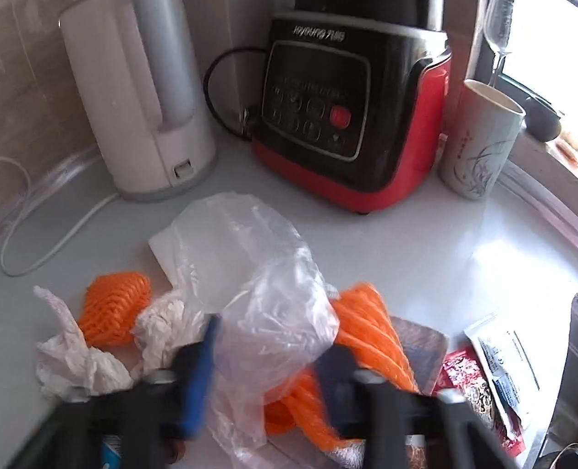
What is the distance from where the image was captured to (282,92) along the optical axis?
25.8 centimetres

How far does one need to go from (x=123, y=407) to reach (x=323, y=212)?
0.842 ft

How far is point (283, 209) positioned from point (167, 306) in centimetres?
16.2

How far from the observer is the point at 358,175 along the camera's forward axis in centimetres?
25.3

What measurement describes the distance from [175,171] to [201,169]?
37mm

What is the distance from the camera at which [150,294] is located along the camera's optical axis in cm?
21.8

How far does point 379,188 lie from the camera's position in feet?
0.835

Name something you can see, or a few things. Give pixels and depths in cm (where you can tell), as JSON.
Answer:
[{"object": "cup", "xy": [481, 139], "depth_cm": 25.2}, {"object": "white kettle", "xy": [144, 97], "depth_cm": 21.4}, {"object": "crumpled clear plastic bag", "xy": [263, 294]}, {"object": "red blender", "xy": [350, 111], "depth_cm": 22.4}, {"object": "orange foam net", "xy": [116, 310]}]

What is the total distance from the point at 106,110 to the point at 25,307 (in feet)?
0.776

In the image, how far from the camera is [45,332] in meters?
0.190

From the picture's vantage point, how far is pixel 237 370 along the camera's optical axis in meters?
0.097

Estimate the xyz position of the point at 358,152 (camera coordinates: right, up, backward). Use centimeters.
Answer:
(6.2, 7.4, -24.1)

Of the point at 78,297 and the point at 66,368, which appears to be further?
the point at 78,297

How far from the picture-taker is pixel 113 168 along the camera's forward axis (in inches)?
11.01

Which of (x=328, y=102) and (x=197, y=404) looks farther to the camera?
(x=328, y=102)

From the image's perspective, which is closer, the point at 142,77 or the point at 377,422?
the point at 377,422

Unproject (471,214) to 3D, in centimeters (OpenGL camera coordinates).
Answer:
(22.7, 2.9, -29.7)

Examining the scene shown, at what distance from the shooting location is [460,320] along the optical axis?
0.689 feet
